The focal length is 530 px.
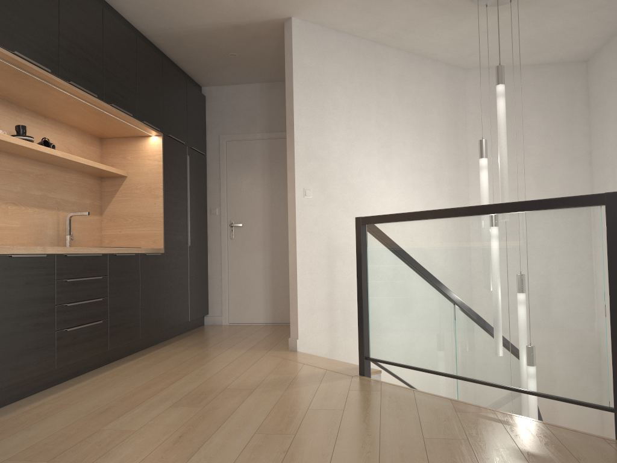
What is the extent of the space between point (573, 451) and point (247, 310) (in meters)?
4.24

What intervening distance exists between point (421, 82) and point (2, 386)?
4325mm

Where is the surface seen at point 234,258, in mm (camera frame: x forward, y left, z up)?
(5981, 833, -307)

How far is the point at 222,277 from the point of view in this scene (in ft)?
19.6

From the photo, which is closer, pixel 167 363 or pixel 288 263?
pixel 167 363

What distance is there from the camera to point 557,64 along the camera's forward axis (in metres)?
5.57

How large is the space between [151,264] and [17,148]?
1439mm

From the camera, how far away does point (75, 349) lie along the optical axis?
11.2 ft

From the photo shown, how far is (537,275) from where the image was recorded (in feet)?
8.06

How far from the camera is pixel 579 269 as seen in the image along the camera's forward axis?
2304 mm

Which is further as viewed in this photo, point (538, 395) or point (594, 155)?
point (594, 155)

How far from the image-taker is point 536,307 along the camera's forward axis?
96.8 inches

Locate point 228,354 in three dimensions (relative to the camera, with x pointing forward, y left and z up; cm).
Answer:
(419, 63, -96)

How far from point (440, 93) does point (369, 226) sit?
2.68 m

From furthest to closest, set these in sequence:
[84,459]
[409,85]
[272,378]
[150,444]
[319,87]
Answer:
[409,85], [319,87], [272,378], [150,444], [84,459]

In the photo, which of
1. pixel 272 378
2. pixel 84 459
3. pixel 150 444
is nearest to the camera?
pixel 84 459

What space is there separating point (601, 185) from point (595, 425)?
2411mm

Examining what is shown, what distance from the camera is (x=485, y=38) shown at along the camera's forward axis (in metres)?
4.88

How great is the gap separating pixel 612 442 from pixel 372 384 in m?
1.31

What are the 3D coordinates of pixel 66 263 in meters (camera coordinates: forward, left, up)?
(3.34, 1.51, -0.20)

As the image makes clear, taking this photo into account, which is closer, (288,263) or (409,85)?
(409,85)

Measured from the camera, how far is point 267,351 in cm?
426

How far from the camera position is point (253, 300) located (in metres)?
5.93
